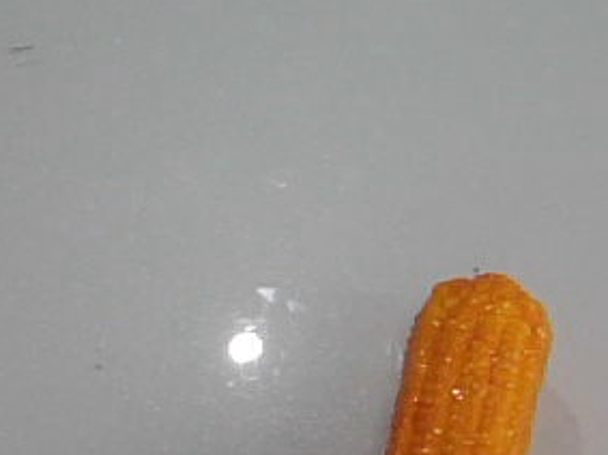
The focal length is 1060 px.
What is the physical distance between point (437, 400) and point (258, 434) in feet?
0.243

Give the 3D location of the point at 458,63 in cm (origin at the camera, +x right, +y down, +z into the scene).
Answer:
(6.7, -7.2, 45.9)

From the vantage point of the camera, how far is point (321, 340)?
0.382 m

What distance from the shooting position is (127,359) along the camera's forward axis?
387 mm

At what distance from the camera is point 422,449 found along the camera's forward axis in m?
0.308

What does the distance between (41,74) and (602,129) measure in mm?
244

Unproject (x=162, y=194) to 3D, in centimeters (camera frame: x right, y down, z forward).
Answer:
(-5.6, -1.3, 43.3)

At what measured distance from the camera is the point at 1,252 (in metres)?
0.425

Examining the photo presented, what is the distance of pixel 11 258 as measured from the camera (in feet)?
1.384

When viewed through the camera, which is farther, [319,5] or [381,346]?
[319,5]

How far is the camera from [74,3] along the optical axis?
511 millimetres

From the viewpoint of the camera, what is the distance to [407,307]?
385 mm

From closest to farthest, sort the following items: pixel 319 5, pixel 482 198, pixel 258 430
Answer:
pixel 258 430
pixel 482 198
pixel 319 5

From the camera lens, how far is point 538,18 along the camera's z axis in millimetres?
470

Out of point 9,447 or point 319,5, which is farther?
point 319,5

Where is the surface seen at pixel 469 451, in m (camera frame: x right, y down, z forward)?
(0.048, 0.066, 0.305)

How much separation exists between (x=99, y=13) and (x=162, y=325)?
17.7cm

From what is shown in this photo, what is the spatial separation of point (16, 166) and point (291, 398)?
0.163 meters

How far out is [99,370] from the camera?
0.386 metres

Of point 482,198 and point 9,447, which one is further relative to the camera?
point 482,198

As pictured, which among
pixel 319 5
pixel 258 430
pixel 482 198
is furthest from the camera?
pixel 319 5

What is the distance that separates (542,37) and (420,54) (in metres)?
0.055

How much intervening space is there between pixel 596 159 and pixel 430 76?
8.3 cm
